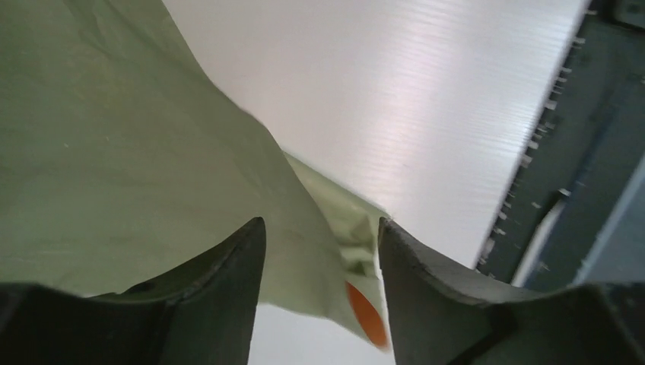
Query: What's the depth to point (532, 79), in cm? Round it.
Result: 25 cm.
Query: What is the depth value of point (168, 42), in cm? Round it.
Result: 20 cm.
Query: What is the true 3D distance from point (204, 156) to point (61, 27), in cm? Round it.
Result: 11 cm.
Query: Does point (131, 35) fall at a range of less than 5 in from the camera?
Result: No.
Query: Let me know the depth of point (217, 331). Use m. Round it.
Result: 0.08 m.
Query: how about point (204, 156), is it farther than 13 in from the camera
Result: No.
